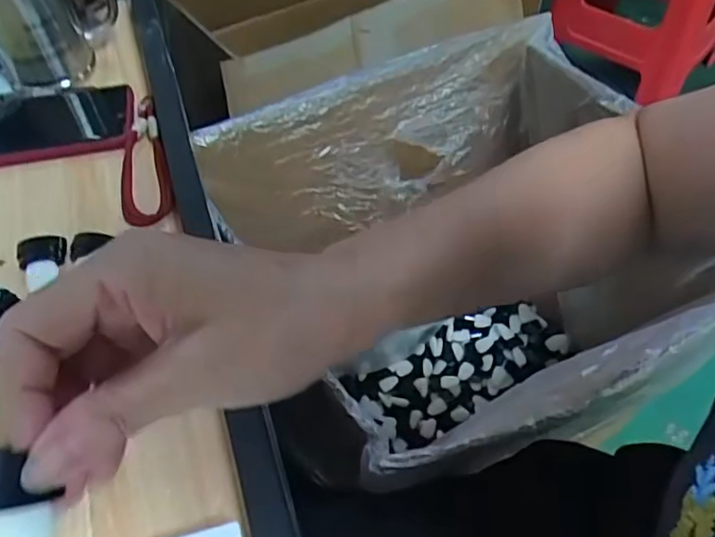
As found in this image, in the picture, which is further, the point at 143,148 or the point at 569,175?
the point at 143,148

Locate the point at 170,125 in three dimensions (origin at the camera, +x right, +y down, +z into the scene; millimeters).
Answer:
(-159, -122, 523)

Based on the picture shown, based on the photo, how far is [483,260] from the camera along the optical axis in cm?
27.9

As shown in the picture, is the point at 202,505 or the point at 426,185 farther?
the point at 426,185

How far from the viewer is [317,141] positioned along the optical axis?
66.1 cm

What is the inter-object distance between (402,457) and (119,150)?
34.2 cm

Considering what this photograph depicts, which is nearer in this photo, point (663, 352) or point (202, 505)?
point (202, 505)

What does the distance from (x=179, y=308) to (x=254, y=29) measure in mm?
1162

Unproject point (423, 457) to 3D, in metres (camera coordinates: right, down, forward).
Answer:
(0.044, 0.127, 0.412)

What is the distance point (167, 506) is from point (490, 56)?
0.598 metres

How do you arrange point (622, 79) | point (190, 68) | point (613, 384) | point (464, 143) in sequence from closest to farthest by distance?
point (613, 384), point (464, 143), point (190, 68), point (622, 79)

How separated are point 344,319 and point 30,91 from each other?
495 millimetres

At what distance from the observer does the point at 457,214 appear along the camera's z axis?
0.273m

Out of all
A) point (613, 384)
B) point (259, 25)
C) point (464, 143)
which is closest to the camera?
point (613, 384)

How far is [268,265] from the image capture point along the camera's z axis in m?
0.216

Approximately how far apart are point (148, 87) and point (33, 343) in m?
0.421

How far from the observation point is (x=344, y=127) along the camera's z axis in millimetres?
666

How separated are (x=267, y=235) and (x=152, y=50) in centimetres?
24.8

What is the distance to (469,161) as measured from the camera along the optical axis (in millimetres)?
770

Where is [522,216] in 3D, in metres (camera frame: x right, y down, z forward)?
(0.078, -0.025, 0.290)

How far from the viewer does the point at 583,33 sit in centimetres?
152.3

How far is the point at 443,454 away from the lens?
16.26 inches

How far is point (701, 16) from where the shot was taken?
1.354 metres
